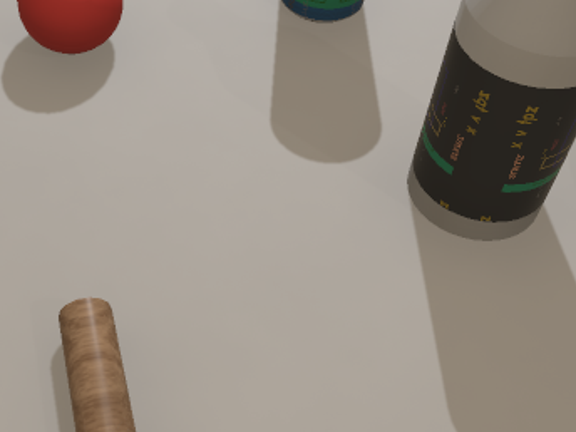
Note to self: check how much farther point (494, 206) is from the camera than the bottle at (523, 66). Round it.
7 centimeters

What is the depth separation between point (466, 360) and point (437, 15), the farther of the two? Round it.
16 centimeters

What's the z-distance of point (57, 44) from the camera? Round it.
53 centimeters

